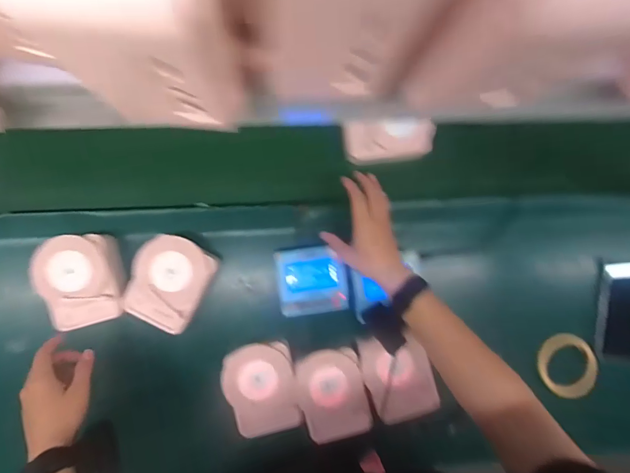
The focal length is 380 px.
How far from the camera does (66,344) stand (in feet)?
1.85

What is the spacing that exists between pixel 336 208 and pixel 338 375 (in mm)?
255

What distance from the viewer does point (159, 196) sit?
25.02 inches

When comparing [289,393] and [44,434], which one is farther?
[289,393]

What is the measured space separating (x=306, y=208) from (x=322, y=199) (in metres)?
0.03

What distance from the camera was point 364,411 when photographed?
1.915 ft

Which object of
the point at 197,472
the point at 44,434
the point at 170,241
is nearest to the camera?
the point at 44,434

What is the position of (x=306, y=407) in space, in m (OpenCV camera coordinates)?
(-0.013, 0.255, 0.573)

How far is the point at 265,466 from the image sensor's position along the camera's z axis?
0.64m

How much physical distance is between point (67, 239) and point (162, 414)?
12.37 inches

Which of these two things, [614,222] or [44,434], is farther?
[614,222]

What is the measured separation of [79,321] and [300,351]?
35.4 cm

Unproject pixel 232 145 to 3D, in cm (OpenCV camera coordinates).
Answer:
(-13.7, -15.1, 63.7)

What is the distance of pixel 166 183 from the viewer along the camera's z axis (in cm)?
63.4

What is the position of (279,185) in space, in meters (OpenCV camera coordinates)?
(-0.058, -0.085, 0.639)

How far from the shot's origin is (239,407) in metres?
0.57

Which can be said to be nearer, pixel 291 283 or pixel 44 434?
pixel 44 434

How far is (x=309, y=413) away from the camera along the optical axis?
574 mm

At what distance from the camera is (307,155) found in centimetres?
61.5

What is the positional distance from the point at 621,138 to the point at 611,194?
93 mm

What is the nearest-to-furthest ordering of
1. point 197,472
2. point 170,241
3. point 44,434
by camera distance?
point 44,434, point 170,241, point 197,472

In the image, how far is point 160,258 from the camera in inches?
21.98

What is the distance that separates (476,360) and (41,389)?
0.51m
